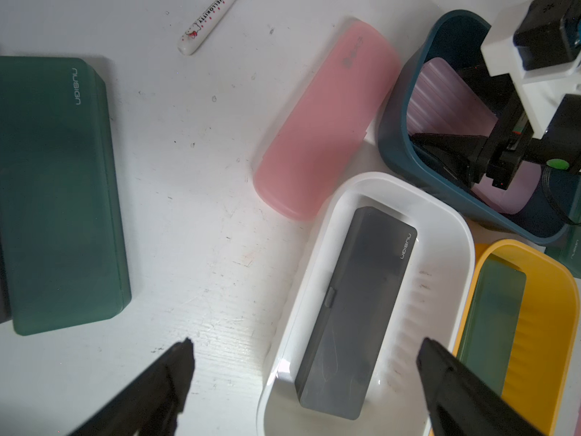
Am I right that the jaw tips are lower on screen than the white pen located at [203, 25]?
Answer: yes
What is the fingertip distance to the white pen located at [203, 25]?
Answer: around 0.273 metres
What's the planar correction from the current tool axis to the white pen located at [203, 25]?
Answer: left: 0.097 metres / up: 0.131 metres
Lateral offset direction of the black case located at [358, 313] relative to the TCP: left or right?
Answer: right
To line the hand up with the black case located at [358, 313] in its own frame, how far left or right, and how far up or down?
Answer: right: 0.053 metres / down: 0.110 metres
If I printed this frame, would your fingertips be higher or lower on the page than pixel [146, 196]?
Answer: lower
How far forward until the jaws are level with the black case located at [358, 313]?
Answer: around 0.117 metres
